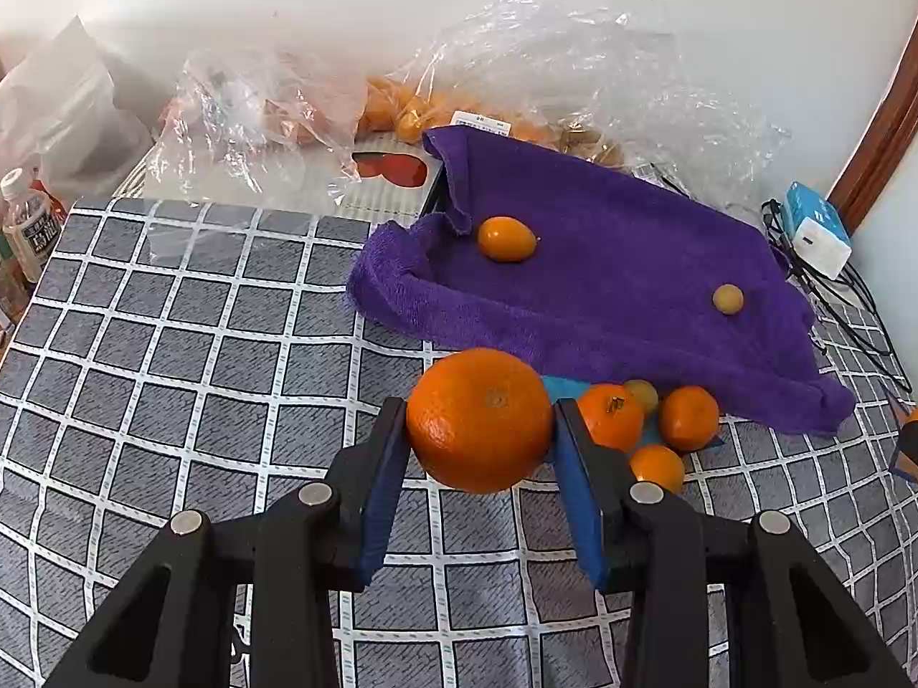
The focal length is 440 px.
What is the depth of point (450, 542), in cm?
18.3
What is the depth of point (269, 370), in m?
0.220
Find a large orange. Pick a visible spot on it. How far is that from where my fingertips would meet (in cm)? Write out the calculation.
Where the fingertips would meet: at (478, 412), depth ≈ 13.1 cm
Large orange: at (480, 419), depth ≈ 10.1 cm
Forward = object depth − fingertip depth = 10.1 − 13.1 = -3.0 cm
Right of the fingertips ≈ 0.1 cm
Down from the fingertips ≈ -0.6 cm
Distance = √(forward² + right² + down²) = √((-3.0)² + 0.1² + (-0.6)²) = 3.1 cm
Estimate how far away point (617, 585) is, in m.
0.062
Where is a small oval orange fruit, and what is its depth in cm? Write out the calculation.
Position in the image: (504, 238)
Edges: (477, 239), (536, 239)
Span in pixels = 536 − 477 = 59 px
Real span ≈ 4.3 cm
Depth = focal length × real span / span in pixels = 440 × 4.3 / 59 = 32.1 cm
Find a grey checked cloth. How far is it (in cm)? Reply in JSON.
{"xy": [193, 357], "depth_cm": 20.9}
